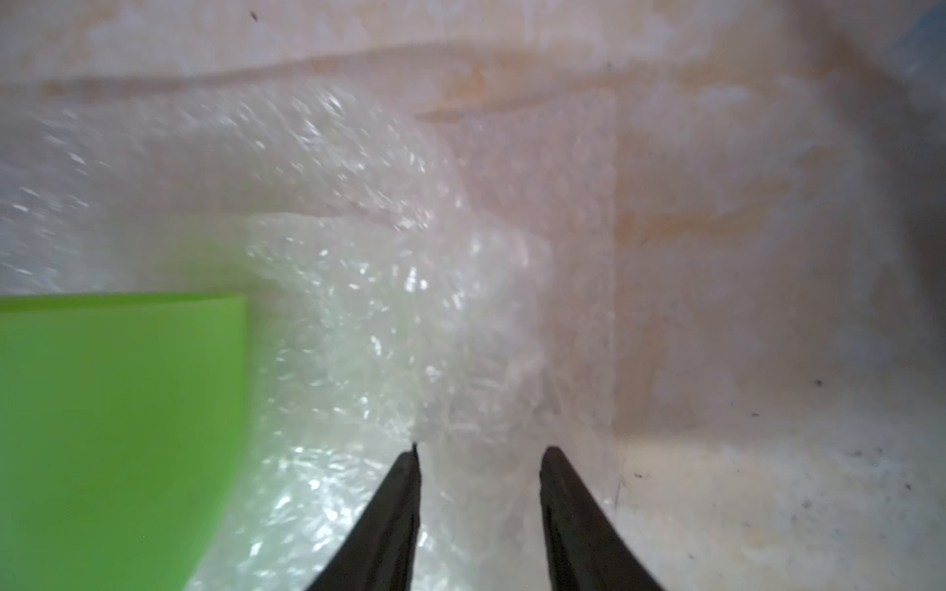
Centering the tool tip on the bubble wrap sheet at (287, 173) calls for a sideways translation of 86 millimetres left.
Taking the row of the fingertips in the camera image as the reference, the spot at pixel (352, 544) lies below it.
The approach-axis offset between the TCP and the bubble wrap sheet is 92 millimetres.
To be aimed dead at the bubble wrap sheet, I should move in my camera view up.
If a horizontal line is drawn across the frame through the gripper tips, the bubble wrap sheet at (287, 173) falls above it.
